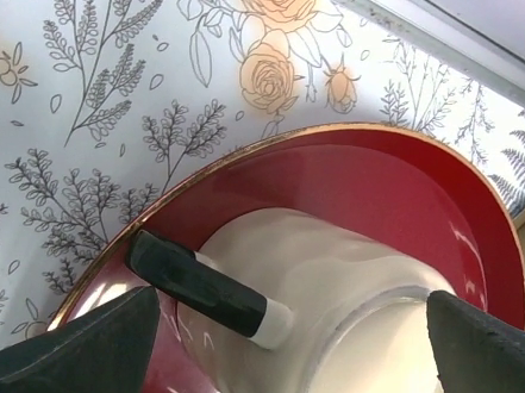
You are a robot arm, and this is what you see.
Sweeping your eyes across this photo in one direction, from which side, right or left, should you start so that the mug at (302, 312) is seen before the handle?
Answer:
Right.
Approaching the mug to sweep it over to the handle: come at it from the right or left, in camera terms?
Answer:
Right.
